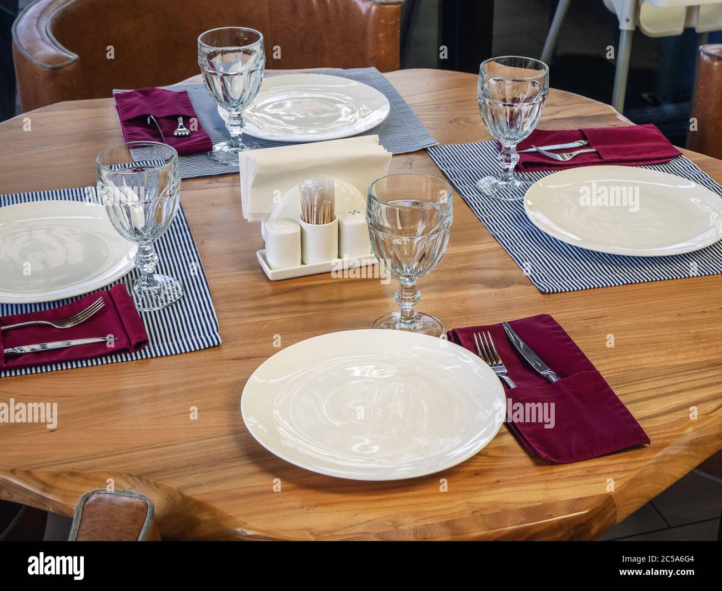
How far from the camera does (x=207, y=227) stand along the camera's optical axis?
110cm

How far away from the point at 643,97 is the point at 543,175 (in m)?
2.28

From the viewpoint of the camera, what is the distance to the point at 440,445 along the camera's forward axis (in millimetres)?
716

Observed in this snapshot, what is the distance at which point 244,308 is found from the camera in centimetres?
94

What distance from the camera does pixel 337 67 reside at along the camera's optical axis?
6.48 ft

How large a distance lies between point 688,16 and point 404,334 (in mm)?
2128

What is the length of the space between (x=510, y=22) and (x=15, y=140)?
234cm

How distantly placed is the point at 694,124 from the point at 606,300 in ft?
2.46

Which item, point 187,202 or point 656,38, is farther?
point 656,38

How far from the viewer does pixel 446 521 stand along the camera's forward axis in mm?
660

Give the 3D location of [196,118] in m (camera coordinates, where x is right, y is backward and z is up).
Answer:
(-0.28, -1.37, 0.31)

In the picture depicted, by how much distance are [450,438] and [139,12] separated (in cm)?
153

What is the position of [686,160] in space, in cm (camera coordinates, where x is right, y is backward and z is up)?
(52, -128, 22)

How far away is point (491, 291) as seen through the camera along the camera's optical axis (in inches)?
38.2

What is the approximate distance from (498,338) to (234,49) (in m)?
0.66

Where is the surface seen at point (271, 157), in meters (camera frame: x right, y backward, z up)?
(-0.11, -1.01, 0.17)

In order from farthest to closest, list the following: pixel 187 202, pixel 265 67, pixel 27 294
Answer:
pixel 265 67, pixel 187 202, pixel 27 294

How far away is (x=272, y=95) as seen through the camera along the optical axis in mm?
1484

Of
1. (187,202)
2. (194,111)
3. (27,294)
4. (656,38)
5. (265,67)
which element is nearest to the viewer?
(27,294)

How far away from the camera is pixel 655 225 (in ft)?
3.57

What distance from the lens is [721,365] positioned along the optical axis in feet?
2.78

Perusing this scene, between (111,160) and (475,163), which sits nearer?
(111,160)

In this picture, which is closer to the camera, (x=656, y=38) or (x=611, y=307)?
(x=611, y=307)
